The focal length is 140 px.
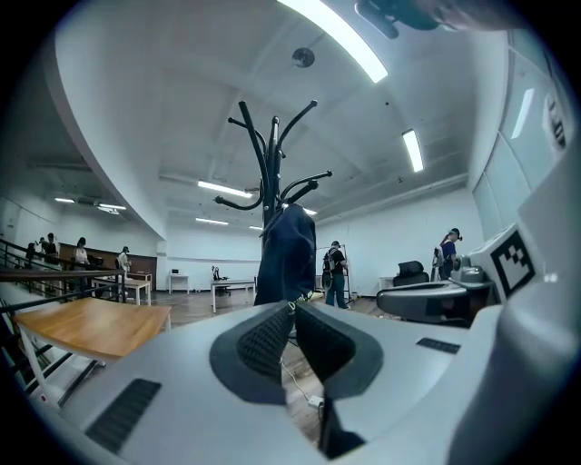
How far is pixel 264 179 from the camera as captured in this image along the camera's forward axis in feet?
1.030

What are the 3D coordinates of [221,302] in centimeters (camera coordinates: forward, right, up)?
(381.8, -221.9, -222.4)

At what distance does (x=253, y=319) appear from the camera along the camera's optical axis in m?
0.074

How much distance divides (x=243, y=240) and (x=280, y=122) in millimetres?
4839

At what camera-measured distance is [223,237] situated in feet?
18.114

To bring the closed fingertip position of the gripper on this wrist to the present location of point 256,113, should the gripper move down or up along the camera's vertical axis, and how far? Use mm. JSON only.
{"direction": "up", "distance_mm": 2135}

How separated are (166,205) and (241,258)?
3.678 m

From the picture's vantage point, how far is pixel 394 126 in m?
1.931

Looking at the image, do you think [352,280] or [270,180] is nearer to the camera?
[270,180]

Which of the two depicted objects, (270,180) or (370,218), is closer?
(270,180)

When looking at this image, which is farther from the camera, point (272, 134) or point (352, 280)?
point (352, 280)

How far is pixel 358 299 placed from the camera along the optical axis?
3.810 meters

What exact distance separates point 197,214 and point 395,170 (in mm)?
6958

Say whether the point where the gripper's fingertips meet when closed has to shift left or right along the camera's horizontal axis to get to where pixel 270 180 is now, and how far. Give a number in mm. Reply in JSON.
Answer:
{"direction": "left", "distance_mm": 61}

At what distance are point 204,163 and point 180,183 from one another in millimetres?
1125

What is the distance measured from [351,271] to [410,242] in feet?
6.505

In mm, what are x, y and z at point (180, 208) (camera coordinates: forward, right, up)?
(4359, -4216, 949)

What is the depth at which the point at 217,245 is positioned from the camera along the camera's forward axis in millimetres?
5324

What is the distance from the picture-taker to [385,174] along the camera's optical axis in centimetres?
339.3

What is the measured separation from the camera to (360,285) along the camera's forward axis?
3860 mm

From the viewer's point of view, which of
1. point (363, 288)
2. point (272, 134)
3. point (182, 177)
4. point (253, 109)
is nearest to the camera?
point (272, 134)

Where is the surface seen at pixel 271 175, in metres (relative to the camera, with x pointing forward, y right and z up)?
(0.343, -0.050, 0.152)

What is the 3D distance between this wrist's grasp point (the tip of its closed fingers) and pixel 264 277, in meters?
0.118

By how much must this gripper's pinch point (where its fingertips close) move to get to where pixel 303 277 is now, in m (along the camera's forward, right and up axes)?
(0.141, 0.016, -0.030)

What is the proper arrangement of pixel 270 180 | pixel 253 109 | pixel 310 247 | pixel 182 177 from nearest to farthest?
pixel 310 247 → pixel 270 180 → pixel 253 109 → pixel 182 177

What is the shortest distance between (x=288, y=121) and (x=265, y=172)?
2.597 m

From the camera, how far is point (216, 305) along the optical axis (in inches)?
136.85
